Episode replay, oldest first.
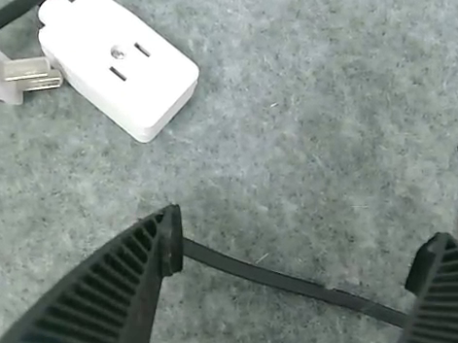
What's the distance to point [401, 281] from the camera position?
181 mm
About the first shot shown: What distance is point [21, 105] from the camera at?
155 mm
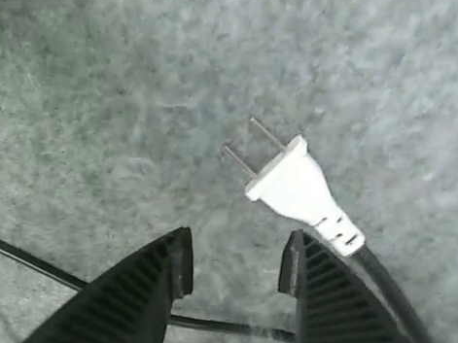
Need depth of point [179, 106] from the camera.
149 mm
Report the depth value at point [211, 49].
140 mm
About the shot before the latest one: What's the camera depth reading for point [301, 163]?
178 mm
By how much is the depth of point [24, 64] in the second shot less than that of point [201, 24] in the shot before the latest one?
26 mm
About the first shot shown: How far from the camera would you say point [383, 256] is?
180 mm
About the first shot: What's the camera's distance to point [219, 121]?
172 mm
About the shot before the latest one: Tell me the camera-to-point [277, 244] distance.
170 mm
